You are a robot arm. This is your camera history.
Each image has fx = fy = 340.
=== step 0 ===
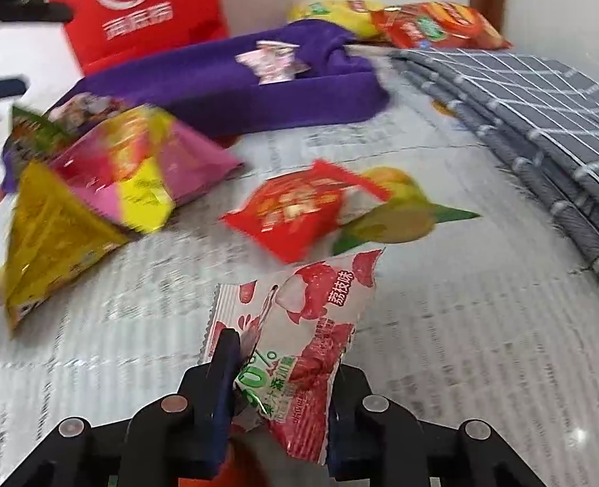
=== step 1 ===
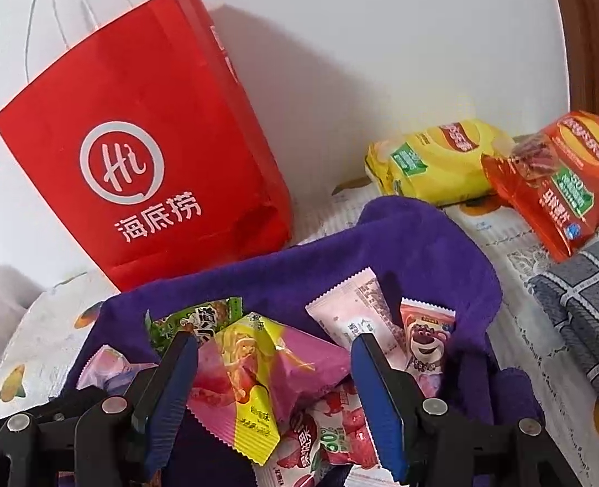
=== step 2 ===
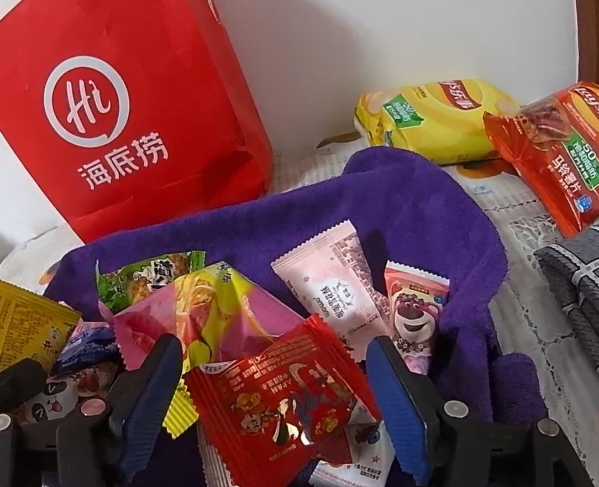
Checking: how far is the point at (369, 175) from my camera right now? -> Depth: 236 millimetres.
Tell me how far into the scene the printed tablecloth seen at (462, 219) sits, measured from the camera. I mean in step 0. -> 174 millimetres from the camera.
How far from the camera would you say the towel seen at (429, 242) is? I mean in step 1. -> Depth: 239 millimetres.
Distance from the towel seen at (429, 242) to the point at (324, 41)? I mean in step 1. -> Close to 249 millimetres.
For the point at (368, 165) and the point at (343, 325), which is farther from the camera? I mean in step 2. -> The point at (368, 165) is the farther one.
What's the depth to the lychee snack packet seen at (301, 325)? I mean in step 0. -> It's 102 millimetres away.
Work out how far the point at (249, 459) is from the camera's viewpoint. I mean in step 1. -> It's about 180 millimetres away.
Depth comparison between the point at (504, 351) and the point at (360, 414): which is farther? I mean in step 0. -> That's the point at (504, 351).
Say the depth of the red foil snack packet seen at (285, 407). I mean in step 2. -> That's 104 millimetres.
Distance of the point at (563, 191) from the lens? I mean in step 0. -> I'd estimate 166 millimetres.
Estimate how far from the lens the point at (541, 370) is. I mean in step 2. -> 135 millimetres from the camera.
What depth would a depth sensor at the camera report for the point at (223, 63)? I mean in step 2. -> Estimated at 250 millimetres.
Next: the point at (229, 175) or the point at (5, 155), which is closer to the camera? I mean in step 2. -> Closer: the point at (229, 175)
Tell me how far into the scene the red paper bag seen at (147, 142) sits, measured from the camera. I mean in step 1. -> The depth is 262 millimetres.
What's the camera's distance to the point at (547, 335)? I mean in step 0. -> That's 123 millimetres.
